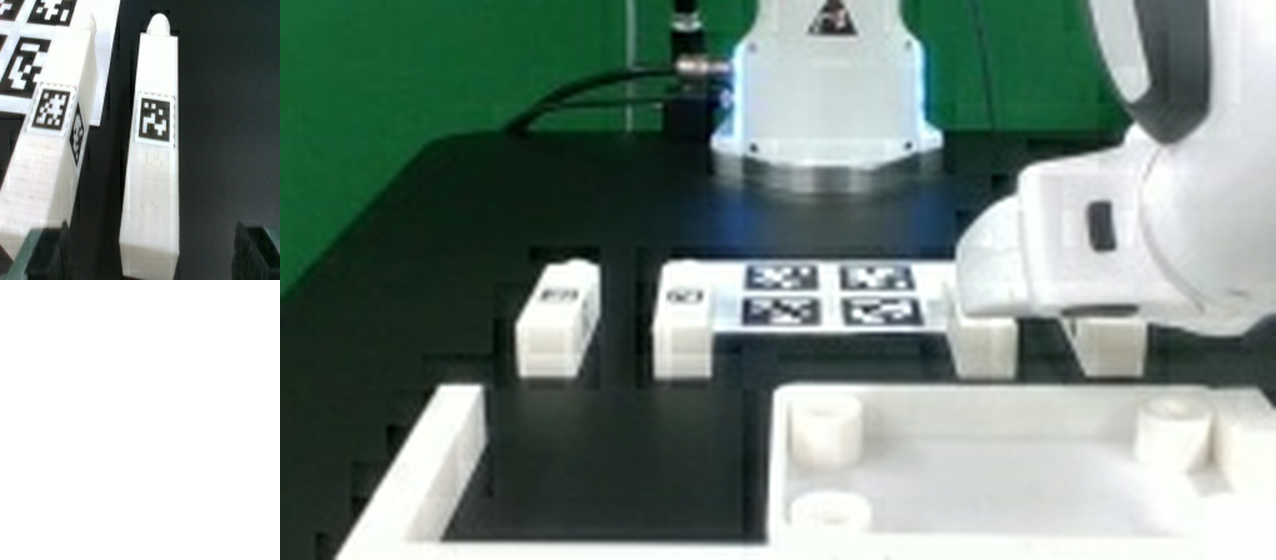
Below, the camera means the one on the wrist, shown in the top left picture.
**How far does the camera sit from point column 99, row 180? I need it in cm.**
approximately 14.8 centimeters

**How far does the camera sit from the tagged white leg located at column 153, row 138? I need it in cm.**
approximately 12.2 centimeters

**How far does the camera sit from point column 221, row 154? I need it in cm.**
approximately 15.8 centimeters

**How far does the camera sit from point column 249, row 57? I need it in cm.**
approximately 20.2 centimeters

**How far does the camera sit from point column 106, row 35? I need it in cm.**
approximately 21.1 centimeters

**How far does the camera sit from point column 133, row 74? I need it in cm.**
approximately 19.0 centimeters

